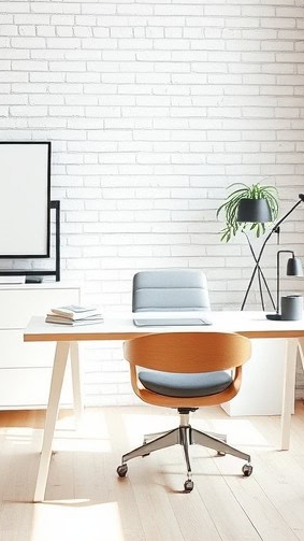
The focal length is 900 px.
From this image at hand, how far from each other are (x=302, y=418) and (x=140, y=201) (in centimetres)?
160

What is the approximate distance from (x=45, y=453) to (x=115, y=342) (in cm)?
190

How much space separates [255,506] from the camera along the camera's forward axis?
3641 millimetres

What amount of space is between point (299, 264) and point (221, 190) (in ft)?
5.42

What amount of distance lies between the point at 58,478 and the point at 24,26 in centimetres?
274

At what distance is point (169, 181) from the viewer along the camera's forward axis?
5.50 m

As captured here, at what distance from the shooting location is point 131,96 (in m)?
5.44

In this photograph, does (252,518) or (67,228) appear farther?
(67,228)

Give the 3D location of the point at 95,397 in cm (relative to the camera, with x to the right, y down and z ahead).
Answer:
(-34, 77, 555)

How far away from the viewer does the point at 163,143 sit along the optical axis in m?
5.48

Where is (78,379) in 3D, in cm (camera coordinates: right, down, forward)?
(-38, 57, 479)

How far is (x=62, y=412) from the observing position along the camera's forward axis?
524 centimetres

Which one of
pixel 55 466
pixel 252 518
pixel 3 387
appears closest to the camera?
pixel 252 518

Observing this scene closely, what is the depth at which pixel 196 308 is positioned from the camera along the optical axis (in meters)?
4.50

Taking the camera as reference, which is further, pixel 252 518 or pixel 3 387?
pixel 3 387

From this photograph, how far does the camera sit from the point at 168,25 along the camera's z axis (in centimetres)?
544

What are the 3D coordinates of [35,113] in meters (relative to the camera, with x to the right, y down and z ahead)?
(-0.70, -0.95, 5.41)

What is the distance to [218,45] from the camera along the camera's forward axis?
5469 mm

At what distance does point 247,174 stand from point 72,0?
1.51m

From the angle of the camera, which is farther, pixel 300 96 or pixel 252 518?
pixel 300 96

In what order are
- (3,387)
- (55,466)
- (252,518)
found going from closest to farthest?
(252,518), (55,466), (3,387)

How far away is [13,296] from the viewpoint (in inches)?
197

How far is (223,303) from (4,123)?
1.73 metres
